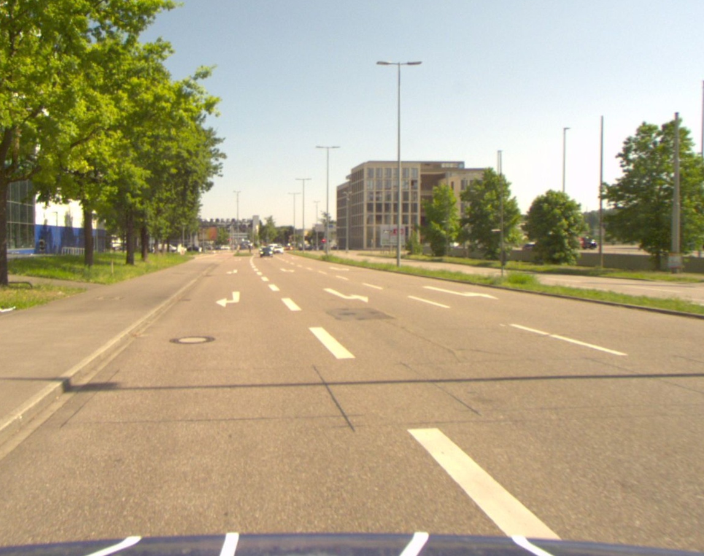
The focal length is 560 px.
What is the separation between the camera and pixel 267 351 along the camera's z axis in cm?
887

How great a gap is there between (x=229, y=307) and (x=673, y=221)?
114 ft

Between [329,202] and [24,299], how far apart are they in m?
47.6

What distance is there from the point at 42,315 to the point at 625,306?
13258 mm

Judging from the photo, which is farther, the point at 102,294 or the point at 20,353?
the point at 102,294

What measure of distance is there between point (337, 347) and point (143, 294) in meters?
11.3

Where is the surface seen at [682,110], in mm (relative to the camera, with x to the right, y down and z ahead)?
(19004, -10118, 38209)

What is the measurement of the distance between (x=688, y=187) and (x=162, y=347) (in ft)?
128

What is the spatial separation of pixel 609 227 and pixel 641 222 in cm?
196

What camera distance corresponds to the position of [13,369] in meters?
6.72

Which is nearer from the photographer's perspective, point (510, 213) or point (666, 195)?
point (666, 195)

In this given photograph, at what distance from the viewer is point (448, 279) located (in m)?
24.1

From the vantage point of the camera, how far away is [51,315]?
1182 centimetres

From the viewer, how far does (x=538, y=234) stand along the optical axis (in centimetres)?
5448

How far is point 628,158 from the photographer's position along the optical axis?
42.1 m

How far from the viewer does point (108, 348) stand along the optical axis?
8.48 meters

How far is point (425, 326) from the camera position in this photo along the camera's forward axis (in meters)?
11.7

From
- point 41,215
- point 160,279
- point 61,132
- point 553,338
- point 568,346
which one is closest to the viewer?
point 568,346

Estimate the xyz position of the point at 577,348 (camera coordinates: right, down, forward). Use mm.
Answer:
(3234, 1047, 9444)

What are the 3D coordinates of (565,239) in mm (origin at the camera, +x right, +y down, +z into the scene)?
(17389, -3461, 53061)

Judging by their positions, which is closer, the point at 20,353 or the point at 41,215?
the point at 20,353

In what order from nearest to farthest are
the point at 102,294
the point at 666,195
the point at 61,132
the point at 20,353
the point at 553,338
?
1. the point at 20,353
2. the point at 553,338
3. the point at 61,132
4. the point at 102,294
5. the point at 666,195

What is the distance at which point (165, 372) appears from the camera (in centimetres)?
736
